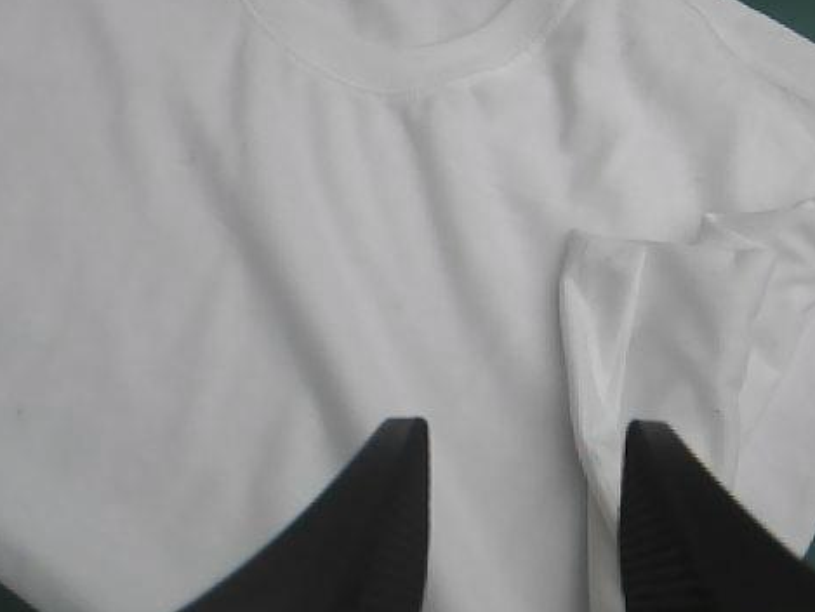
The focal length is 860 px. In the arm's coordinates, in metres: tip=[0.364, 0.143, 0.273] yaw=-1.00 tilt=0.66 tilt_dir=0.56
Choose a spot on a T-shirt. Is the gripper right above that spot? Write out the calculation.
T-shirt: at (334, 157)
Going straight down, the gripper lands at: (506, 502)
Gap right in the image ≈ -0.072 m
Gap up in the image ≈ 0.131 m
Image right, in the arm's axes = (cos(yaw), sin(yaw)) = (cos(-1.00), sin(-1.00)) = (0.540, -0.841)
Image up, in the arm's axes = (-sin(yaw), cos(yaw)) = (0.841, 0.540)
Move = gap right * image right + gap up * image up = -0.072 * (0.540, -0.841) + 0.131 * (0.841, 0.540) = (0.071, 0.131) m
Target = tip + move = (0.364, 0.143) + (0.071, 0.131) = (0.435, 0.274) m
Distance to move = sqrt(0.071^2 + 0.131^2) = 0.149 m
Lined up (within 0.02 m)? 0.149 >= 0.02, so no
